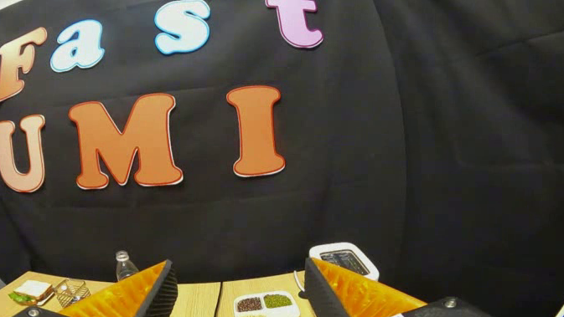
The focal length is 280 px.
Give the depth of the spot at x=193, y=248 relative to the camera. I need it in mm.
About 742 mm.

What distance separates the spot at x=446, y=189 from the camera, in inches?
About 30.6 in.

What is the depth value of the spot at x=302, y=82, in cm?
About 82.4 cm.

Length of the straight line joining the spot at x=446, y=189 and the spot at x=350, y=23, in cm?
About 75.3 cm.

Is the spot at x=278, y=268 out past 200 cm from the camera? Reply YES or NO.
NO.

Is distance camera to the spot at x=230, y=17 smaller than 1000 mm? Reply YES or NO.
YES.

